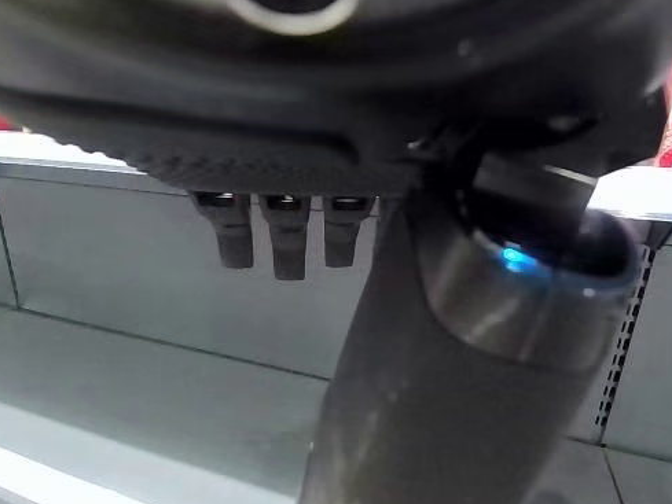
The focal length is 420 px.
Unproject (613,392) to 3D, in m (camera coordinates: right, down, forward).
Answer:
(0.332, 0.168, 0.495)

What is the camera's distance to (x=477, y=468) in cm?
6.8

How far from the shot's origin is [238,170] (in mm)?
73

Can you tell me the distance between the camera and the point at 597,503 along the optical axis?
405mm

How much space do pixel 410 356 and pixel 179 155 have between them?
0.048 m

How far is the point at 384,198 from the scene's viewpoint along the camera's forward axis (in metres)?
0.078

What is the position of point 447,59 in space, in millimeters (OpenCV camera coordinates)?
(13, -22, 49)

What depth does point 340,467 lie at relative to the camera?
7.7 cm

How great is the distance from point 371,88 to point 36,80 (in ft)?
0.128

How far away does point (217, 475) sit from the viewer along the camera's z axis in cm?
41.4

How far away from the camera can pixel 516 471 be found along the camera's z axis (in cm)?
6.8

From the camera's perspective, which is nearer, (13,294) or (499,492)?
(499,492)

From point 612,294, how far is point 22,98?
80 mm

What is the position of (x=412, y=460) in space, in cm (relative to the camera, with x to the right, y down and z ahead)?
(1.3, 3.5, 6.9)

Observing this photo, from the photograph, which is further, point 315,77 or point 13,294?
point 13,294

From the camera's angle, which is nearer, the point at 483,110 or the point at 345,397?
the point at 483,110

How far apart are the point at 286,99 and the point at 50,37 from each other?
0.083 feet

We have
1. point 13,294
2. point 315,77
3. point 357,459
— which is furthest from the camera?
point 13,294

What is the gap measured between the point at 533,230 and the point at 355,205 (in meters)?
0.065

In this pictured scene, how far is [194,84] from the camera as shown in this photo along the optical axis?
50mm

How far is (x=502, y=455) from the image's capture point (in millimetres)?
67

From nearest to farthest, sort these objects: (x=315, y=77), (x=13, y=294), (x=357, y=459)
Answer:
(x=315, y=77), (x=357, y=459), (x=13, y=294)
